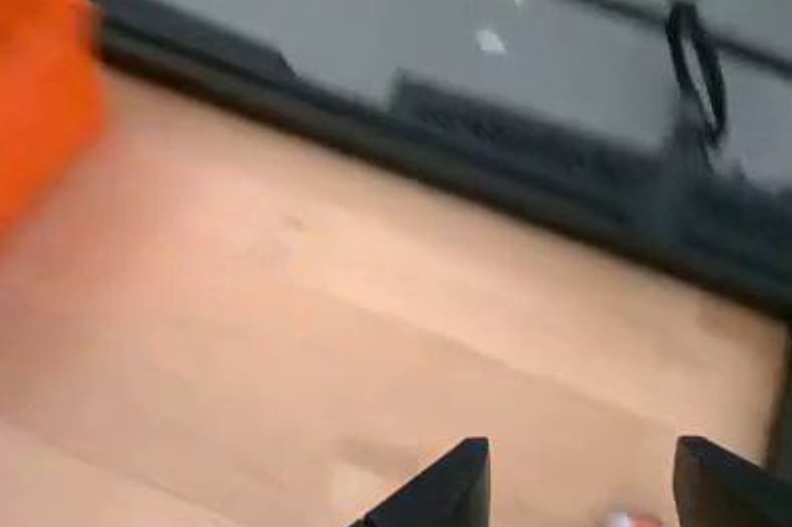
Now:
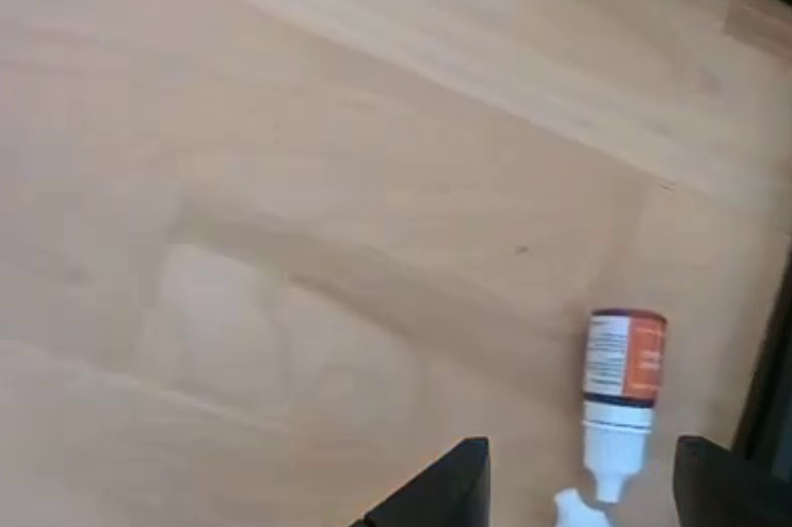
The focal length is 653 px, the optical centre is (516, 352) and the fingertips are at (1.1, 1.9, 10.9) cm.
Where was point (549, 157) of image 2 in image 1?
[582, 410]
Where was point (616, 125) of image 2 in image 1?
[628, 389]
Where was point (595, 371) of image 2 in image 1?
out of view
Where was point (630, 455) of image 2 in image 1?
out of view
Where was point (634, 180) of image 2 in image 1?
[641, 425]
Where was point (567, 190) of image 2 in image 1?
[593, 431]
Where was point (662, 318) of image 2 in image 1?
[659, 521]
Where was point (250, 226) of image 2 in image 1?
[383, 452]
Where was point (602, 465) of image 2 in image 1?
out of view
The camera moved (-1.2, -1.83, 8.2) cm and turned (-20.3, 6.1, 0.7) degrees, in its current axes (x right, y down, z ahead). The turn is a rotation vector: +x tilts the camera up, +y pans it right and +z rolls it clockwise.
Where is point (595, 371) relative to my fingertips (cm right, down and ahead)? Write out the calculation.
Match in image 1: out of view, so can't triangulate
Estimated depth ≈ 16.7 cm
Right of the camera = (x - centre x) * depth / focal length = (595 - 516) * 16.7 / 653 = 2.0 cm
Down from the camera = (y - centre y) * depth / focal length = (371 - 352) * 16.7 / 653 = 0.5 cm
From the fingertips = (right, down, depth) - fingertips = (2.0, 0.5, 16.7) - (1.1, 1.9, 10.9) = (0.9, -1.4, 5.8) cm
Between the fingers? no
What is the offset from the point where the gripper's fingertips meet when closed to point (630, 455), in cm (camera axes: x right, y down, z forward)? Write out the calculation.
Match in image 1: out of view, so can't triangulate
Estimated depth ≈ 16.9 cm
Right of the camera = (x - centre x) * depth / focal length = (630 - 516) * 16.9 / 653 = 3.0 cm
Down from the camera = (y - centre y) * depth / focal length = (455 - 352) * 16.9 / 653 = 2.7 cm
From the fingertips = (right, down, depth) - fingertips = (3.0, 2.7, 16.9) - (1.1, 1.9, 10.9) = (1.9, 0.8, 6.0) cm
Between the fingers? no
